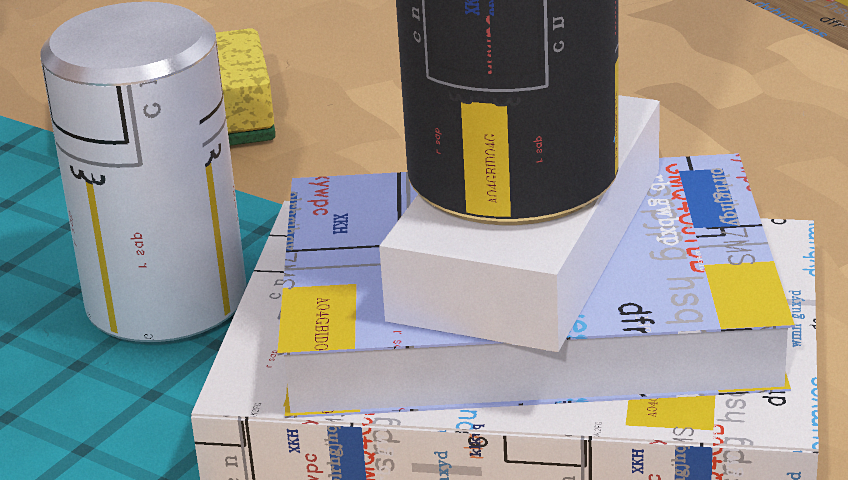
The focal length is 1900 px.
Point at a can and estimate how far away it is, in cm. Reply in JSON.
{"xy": [146, 170], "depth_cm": 70.7}
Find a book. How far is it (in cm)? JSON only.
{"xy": [625, 342], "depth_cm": 64.2}
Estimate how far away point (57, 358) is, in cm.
74.8
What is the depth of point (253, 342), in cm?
69.5
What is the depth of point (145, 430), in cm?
70.5
